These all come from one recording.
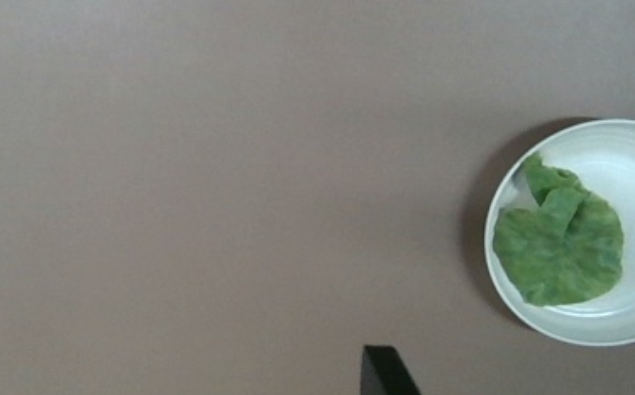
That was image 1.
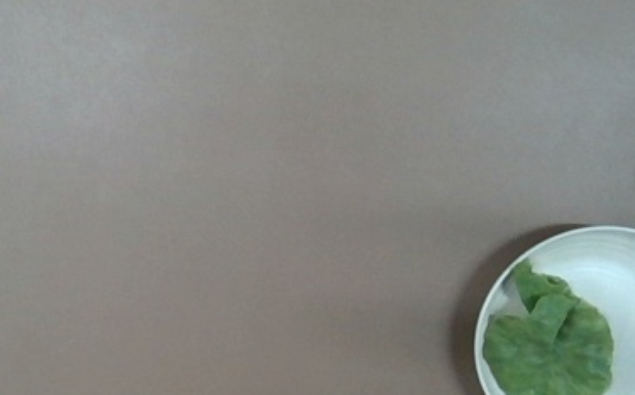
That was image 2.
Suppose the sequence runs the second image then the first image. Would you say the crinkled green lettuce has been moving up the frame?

yes

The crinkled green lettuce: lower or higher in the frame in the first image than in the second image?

higher

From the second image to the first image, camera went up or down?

down

